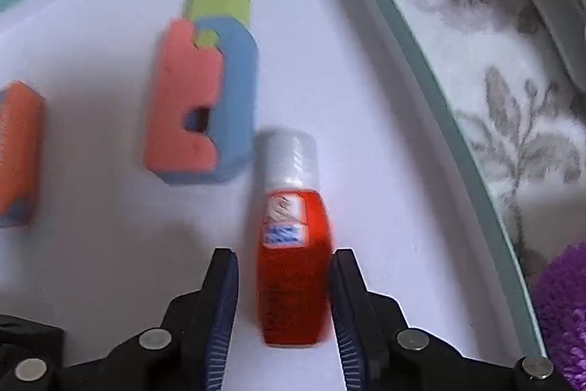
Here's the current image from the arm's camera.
With the gripper opened to 6cm, will the small orange bottle fit between the fingers? Reply YES or NO. YES
How much distance separates the camera from the small orange bottle? The estimated depth of the small orange bottle from the camera is 12.8cm.
